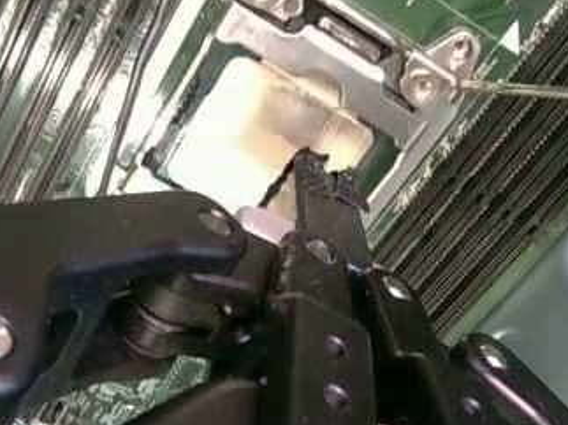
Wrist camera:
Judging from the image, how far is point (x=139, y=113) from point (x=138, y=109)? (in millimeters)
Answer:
1 mm
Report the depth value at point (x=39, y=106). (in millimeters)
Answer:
177 mm
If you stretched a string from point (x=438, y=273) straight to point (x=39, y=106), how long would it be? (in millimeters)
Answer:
122 mm
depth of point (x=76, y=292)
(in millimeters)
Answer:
88 mm
